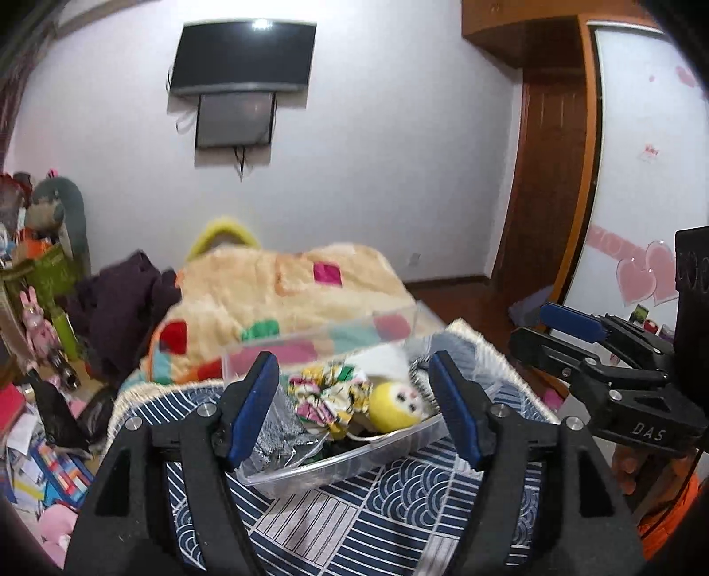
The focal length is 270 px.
When the blue-and-white patterned bedspread near (377, 519) and the spot at pixel (250, 476) are compared by distance to the camera, the closer is the spot at pixel (250, 476).
Seen from the camera, the spot at pixel (457, 223) lies at a depth of 1964 mm.
In the depth comparison of the spot at pixel (215, 367) and the spot at pixel (347, 369), the closer one is the spot at pixel (347, 369).
